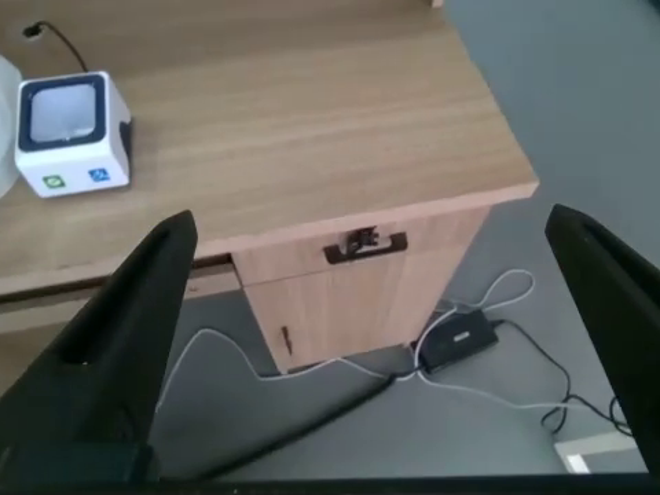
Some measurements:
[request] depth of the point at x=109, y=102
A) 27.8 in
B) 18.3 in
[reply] B
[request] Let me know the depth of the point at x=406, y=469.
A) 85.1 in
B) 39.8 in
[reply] B
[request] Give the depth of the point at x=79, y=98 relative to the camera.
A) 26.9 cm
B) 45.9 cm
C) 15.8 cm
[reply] B
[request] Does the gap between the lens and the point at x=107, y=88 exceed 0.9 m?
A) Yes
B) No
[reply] B
